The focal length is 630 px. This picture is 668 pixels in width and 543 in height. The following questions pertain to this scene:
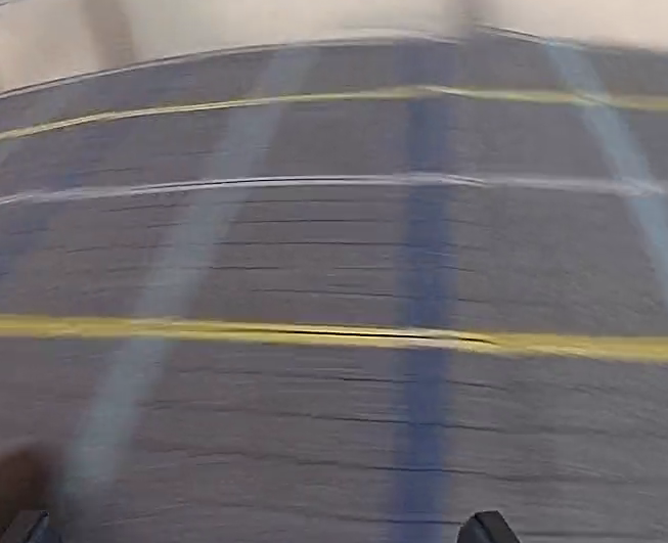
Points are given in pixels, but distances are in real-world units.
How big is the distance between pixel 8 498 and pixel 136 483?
0.040 metres

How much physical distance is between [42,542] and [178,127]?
0.333m

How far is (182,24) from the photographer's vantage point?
810mm

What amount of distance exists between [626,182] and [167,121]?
28.2cm

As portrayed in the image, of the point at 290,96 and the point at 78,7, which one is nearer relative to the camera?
the point at 290,96

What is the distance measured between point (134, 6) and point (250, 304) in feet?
2.361

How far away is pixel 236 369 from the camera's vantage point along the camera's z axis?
0.695 ft

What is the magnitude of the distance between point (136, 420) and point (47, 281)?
4.30 inches

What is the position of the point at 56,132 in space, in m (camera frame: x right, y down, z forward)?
(-0.200, -0.107, 0.425)

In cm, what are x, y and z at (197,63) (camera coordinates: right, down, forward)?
(-10.8, -17.5, 49.7)

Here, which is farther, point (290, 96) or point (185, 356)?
point (290, 96)

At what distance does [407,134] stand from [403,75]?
92 mm

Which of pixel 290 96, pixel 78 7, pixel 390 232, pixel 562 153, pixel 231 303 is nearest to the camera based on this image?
pixel 231 303

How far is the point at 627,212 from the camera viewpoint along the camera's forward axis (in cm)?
26.3

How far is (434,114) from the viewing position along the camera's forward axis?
0.356m

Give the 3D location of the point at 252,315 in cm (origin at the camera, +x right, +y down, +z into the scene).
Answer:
(-3.0, 1.6, 23.4)

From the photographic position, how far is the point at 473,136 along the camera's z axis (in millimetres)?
330

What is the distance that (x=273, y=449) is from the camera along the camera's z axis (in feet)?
0.601

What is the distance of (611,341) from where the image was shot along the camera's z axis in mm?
203

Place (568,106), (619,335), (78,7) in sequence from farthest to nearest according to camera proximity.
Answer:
(78,7)
(568,106)
(619,335)

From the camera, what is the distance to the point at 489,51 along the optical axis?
438mm

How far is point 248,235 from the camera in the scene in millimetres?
277

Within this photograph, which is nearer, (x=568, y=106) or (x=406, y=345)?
(x=406, y=345)
